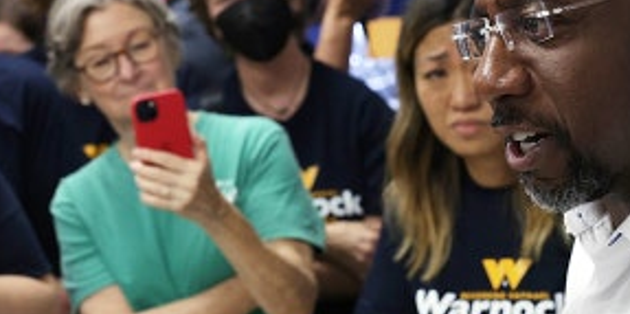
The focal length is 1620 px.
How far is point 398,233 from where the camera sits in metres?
2.93

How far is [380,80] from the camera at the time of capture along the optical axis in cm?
506

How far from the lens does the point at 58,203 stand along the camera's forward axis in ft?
10.3

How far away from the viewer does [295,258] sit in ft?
9.79

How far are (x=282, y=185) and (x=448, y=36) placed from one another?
16.7 inches

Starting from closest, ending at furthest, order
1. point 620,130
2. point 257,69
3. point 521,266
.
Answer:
point 620,130, point 521,266, point 257,69

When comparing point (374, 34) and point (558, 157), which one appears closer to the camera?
point (558, 157)

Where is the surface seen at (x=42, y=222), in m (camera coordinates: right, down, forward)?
(-0.60, 0.14, 3.57)

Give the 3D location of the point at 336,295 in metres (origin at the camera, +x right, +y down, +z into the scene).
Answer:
(0.05, 0.29, 3.40)

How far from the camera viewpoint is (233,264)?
2928mm

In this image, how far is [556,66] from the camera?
1391 millimetres

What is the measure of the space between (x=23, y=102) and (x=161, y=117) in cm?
75

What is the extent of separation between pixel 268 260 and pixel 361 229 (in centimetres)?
47

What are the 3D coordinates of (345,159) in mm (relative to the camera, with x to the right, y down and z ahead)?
(66, 5, 3464)

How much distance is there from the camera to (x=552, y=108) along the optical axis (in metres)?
1.40

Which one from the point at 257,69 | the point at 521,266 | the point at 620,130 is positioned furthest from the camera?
the point at 257,69

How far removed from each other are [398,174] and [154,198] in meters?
0.45

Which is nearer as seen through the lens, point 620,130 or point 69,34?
point 620,130

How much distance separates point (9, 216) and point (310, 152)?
744 mm

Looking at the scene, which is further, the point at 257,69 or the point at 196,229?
the point at 257,69

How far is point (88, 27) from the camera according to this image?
3.17 meters

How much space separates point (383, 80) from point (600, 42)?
12.1ft

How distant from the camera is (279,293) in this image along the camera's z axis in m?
2.93
